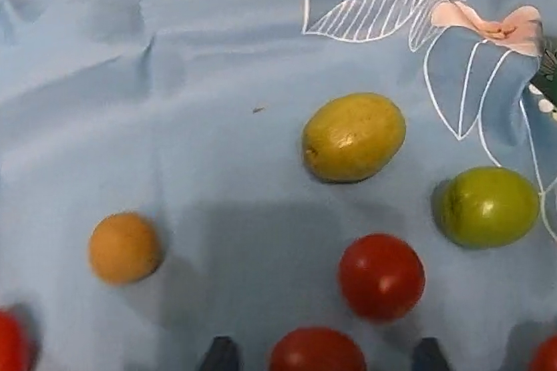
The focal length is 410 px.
Is the blue flowered cloth at (136, 38) neither right of the centre nor in the exact middle of the photo? yes
Pushing the blue flowered cloth at (136, 38) from its right side in the image, would it travel toward the edge or the middle of the photo? the edge
